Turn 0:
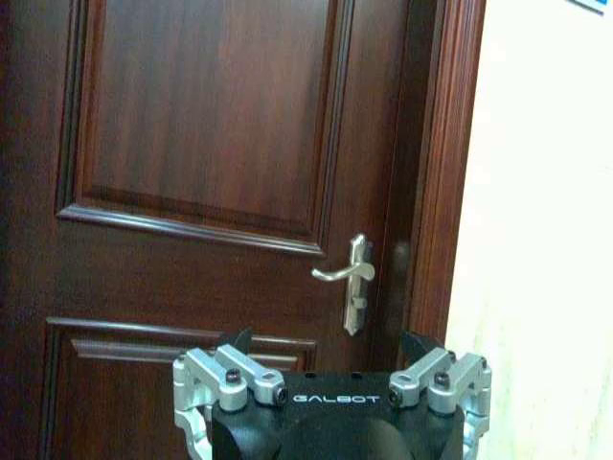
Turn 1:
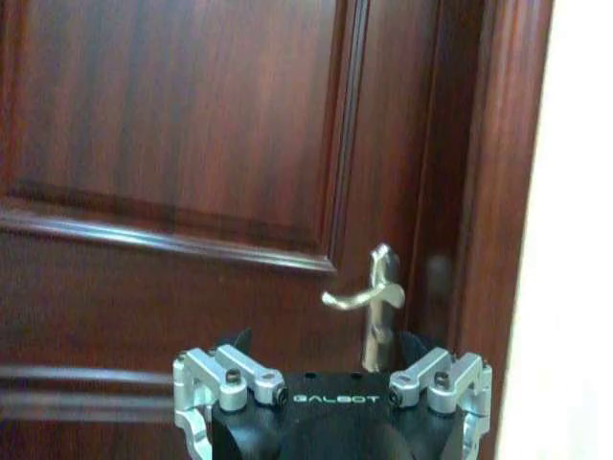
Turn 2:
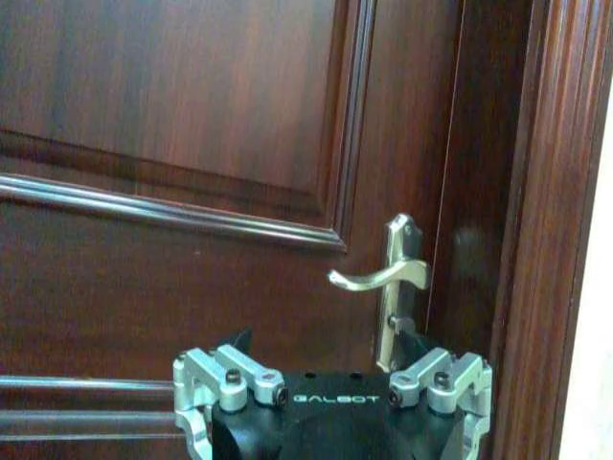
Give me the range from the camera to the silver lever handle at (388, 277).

12.6 inches

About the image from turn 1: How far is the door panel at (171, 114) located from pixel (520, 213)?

17.2 inches

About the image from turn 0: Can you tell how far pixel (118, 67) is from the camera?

19.3 inches

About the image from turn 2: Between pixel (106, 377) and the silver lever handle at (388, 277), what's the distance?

11.4 inches

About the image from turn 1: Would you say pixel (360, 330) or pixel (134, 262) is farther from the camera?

Pixel (360, 330)

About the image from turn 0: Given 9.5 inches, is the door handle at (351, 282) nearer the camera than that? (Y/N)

N

